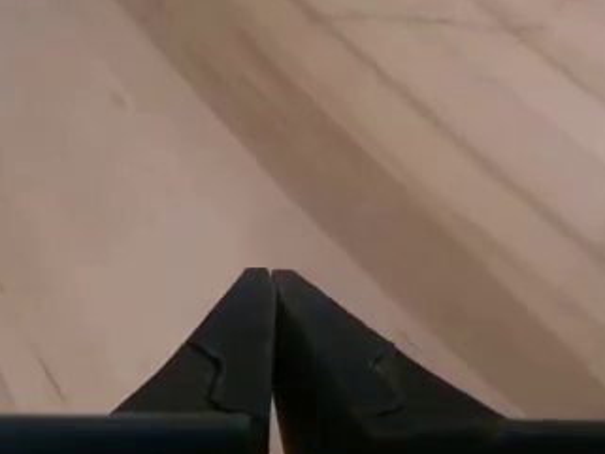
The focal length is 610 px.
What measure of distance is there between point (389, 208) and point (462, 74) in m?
0.05

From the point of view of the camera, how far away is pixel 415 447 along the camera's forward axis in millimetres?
52

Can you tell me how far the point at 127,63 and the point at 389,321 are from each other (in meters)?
0.13

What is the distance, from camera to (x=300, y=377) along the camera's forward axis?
0.08 metres

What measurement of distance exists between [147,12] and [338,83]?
0.08m

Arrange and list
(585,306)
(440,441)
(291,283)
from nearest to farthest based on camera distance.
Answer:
(440,441)
(291,283)
(585,306)

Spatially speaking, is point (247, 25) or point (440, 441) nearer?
point (440, 441)

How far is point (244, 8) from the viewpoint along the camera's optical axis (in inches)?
8.72

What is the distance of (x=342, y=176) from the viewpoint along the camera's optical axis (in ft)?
0.65

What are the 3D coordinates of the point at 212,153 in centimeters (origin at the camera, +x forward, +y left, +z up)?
(20.6, 3.1, 2.5)

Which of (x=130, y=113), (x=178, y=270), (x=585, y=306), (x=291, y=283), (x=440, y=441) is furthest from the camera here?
(x=130, y=113)

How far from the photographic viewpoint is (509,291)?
179 millimetres

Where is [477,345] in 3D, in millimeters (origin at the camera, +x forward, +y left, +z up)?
(177, -47, -32)

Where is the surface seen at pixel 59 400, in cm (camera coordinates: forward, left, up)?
(18.9, 7.8, -5.5)

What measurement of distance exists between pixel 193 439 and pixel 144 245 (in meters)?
0.17

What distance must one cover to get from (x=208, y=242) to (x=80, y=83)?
0.09m

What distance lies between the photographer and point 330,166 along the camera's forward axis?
19.8 cm

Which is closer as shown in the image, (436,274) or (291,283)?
(291,283)

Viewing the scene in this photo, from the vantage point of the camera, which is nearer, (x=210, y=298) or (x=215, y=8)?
(x=210, y=298)

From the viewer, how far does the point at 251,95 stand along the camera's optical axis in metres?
0.21

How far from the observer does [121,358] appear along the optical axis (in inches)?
7.49

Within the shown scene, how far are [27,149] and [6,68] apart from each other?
41 mm

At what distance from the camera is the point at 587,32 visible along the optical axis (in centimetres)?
19.8
